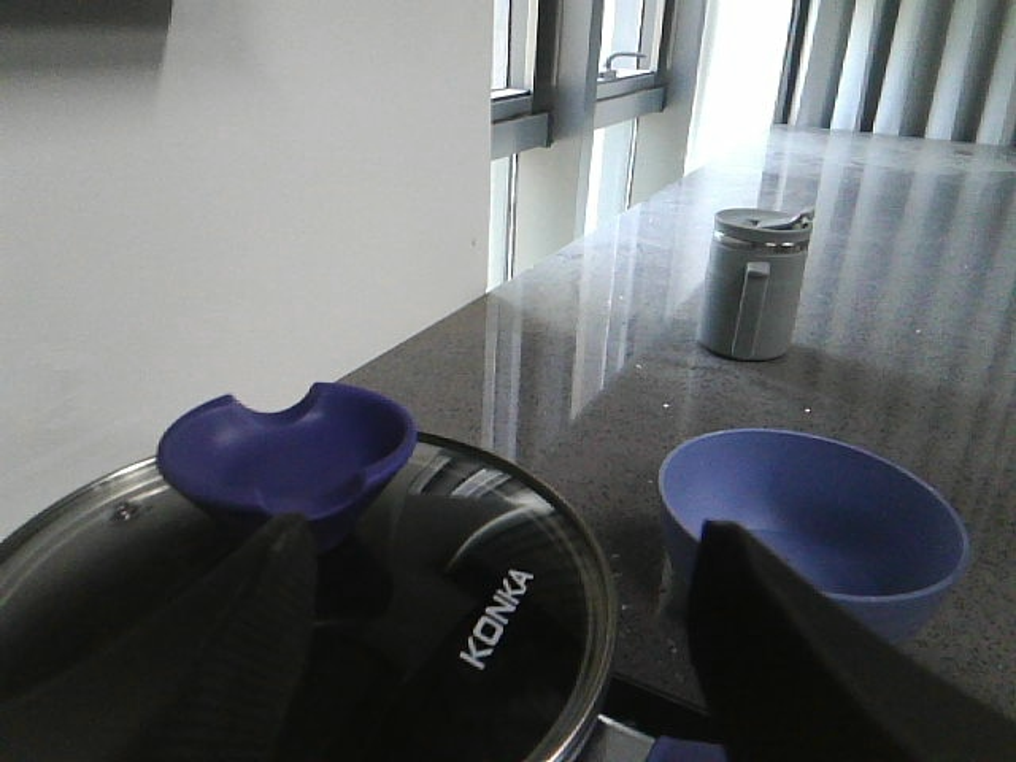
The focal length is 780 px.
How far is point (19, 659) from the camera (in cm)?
18.5
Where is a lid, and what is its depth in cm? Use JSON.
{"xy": [759, 226], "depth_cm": 71.4}
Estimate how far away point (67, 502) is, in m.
0.236
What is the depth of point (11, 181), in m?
0.377
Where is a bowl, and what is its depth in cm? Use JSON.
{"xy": [319, 459], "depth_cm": 19.9}
